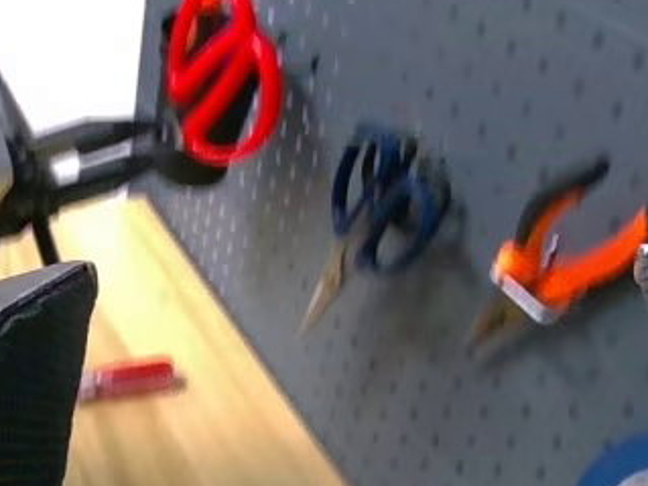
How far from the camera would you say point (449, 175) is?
~0.464 m.

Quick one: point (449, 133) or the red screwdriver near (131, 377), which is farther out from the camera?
The red screwdriver near (131, 377).

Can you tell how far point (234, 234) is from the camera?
~0.753 m.

